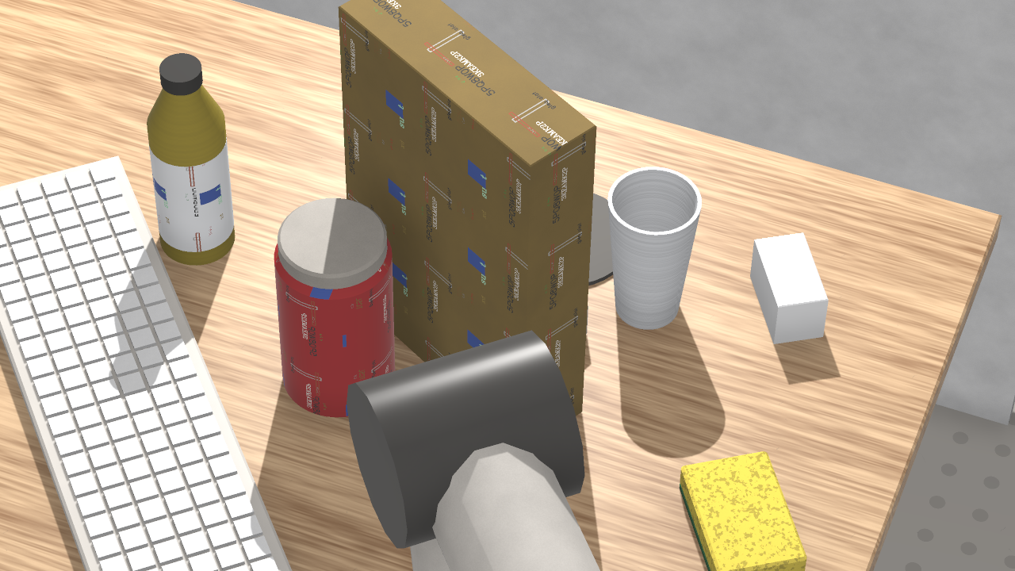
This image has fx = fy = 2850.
<question>how far between the jar near (333,302) and the bottle near (189,166)</question>
<answer>I'd say 0.19 meters.</answer>
<question>Estimate depth: the box near (788,288).</question>
<answer>2.07 meters or so.</answer>
<question>Estimate, in the real 3D scene, the distance from the box near (788,288) to the keyboard near (121,384).</question>
<answer>approx 0.49 meters</answer>
